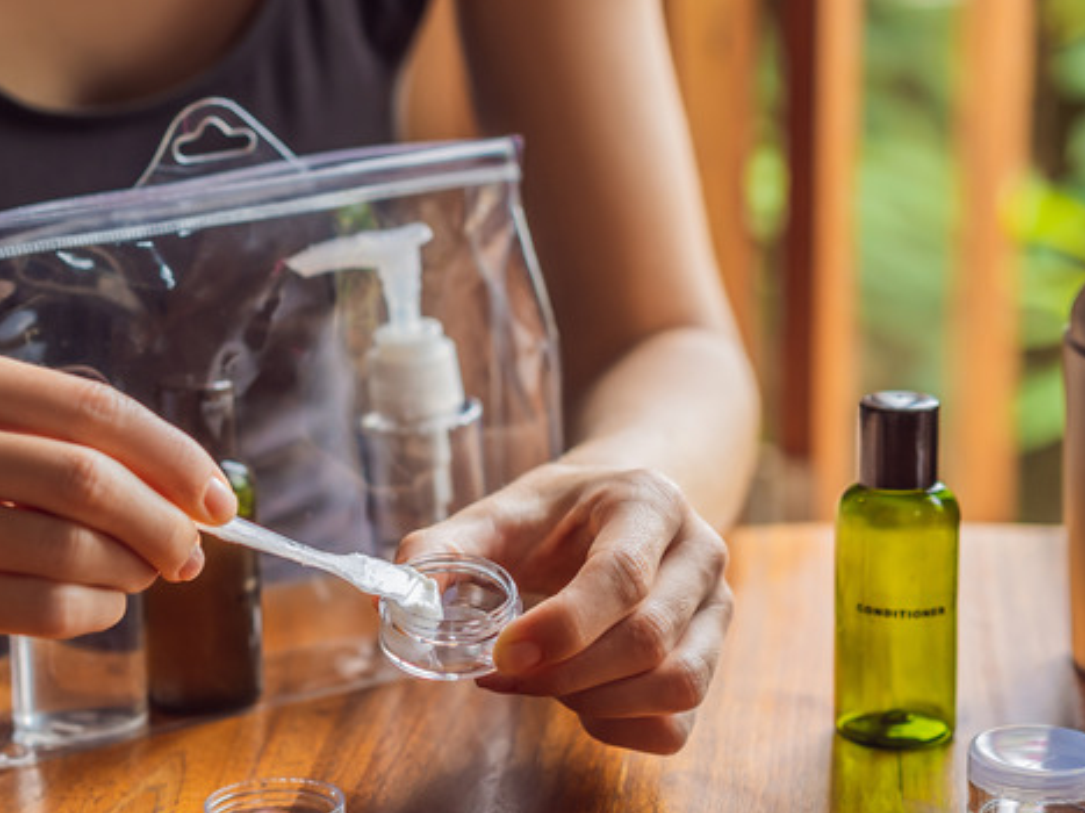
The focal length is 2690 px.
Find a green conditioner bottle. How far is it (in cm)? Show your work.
Location: (900, 581)
Endpoints: (895, 744), (900, 391)
Size in pixels = √((900 - 895)² + (744 - 391)²) = 353 px
True size ≈ 10.0 cm
Depth = focal length · true size / size in pixels = 2690 · 10.0 / 353 = 76.2 cm
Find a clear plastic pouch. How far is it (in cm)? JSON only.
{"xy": [256, 337], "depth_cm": 82.1}
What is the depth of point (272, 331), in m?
0.82
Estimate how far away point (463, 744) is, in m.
0.77
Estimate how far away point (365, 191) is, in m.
0.83
